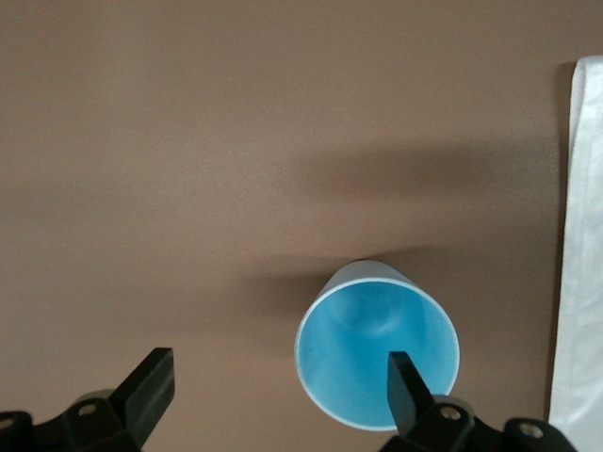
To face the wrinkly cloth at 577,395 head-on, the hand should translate 0.193 meters right and 0.055 meters down.
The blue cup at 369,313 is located 0.105 meters from the end effector's fingertips.
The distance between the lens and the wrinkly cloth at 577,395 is 0.244 meters.
